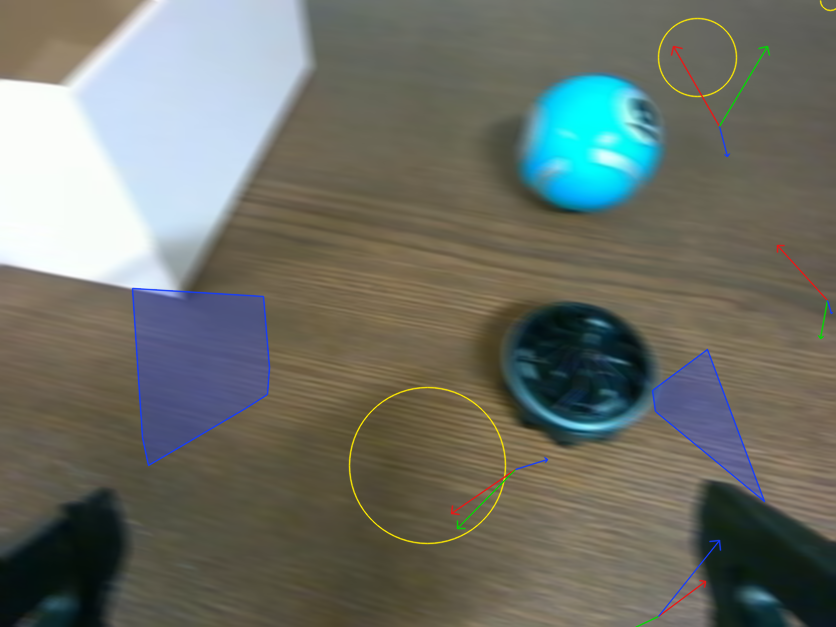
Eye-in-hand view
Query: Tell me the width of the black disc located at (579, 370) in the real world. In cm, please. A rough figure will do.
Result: Around 5 centimeters.
